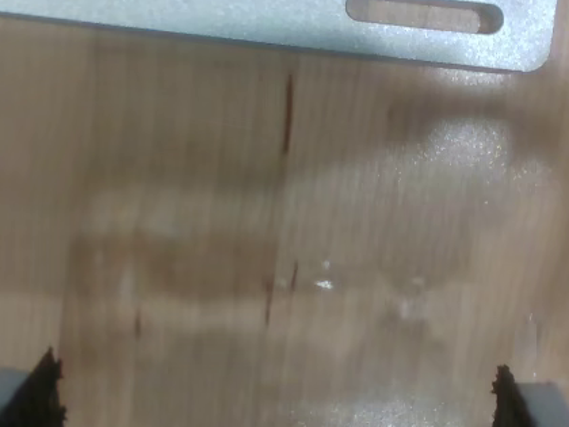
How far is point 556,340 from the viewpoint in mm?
185

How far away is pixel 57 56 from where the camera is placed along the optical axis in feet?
0.566

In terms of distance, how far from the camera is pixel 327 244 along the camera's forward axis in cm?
18.0

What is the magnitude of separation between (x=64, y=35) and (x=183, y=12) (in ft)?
0.085

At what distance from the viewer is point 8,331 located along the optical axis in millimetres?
181

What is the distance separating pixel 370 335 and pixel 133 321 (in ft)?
0.171

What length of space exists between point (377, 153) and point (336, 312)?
36mm

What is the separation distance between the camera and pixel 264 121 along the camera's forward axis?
0.176m

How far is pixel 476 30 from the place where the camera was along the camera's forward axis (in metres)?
0.174

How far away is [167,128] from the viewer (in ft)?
0.576

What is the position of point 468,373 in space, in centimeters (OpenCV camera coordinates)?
(4.0, 3.5, 18.5)

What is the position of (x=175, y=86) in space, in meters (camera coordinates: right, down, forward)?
(-0.023, -0.027, 0.174)

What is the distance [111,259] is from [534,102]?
97mm

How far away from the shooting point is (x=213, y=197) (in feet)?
0.585

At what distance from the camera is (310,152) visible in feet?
0.582

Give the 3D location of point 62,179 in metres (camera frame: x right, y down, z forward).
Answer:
(-0.048, -0.007, 0.177)

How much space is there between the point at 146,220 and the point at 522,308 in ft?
0.276

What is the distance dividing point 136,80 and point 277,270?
51 millimetres
